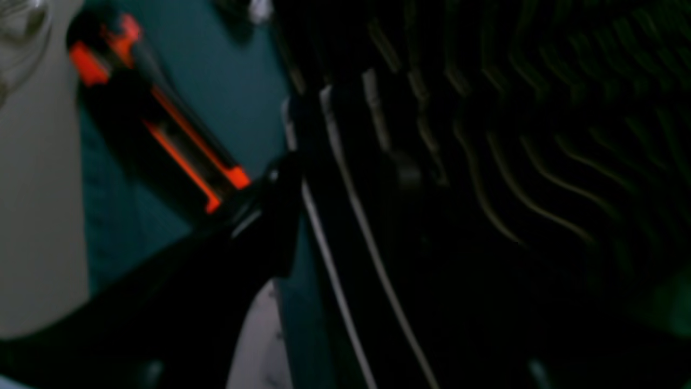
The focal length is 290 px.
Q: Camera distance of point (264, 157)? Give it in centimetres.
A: ~18.1 cm
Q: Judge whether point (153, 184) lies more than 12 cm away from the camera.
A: Yes
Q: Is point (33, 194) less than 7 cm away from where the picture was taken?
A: No
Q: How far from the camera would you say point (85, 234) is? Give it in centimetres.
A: ~16.1 cm
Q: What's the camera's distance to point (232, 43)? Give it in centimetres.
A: ~18.4 cm
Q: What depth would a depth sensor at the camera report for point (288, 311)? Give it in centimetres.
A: ~17.6 cm
